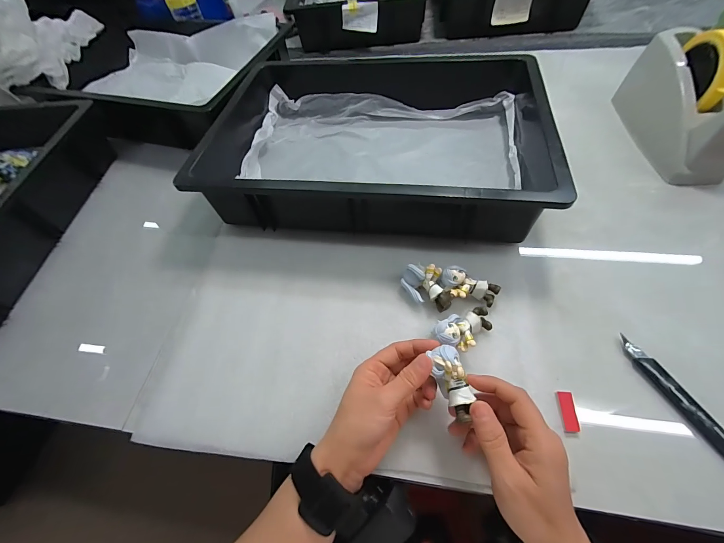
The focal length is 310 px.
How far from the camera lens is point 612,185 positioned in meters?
0.450

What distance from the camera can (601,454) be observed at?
0.272 meters

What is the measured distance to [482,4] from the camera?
2.076ft

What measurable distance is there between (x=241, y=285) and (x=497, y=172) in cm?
39.7

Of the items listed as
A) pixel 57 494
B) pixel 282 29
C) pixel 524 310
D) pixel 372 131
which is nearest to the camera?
pixel 524 310

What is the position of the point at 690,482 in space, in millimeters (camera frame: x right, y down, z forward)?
(273, 175, 255)

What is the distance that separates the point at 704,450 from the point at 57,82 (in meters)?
1.088

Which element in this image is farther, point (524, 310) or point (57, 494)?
point (57, 494)

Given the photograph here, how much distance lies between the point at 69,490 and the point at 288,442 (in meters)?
1.445

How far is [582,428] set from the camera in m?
0.279

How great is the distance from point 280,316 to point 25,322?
0.334m

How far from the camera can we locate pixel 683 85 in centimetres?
40.8

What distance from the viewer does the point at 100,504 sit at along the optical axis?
3.918 ft

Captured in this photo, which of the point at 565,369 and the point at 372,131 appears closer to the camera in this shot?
the point at 565,369

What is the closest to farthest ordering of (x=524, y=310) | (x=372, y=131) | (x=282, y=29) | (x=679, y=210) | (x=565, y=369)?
1. (x=565, y=369)
2. (x=524, y=310)
3. (x=679, y=210)
4. (x=372, y=131)
5. (x=282, y=29)

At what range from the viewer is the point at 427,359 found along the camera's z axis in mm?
259

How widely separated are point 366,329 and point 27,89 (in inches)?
31.70

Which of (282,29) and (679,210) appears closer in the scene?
(679,210)

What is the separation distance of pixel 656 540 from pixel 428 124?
66.6 centimetres

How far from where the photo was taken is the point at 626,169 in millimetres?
455

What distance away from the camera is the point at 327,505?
229mm

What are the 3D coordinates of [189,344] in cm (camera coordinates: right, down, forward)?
(-20.4, 8.7, 36.5)

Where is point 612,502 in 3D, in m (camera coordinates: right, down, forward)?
(0.208, 0.192, 0.256)
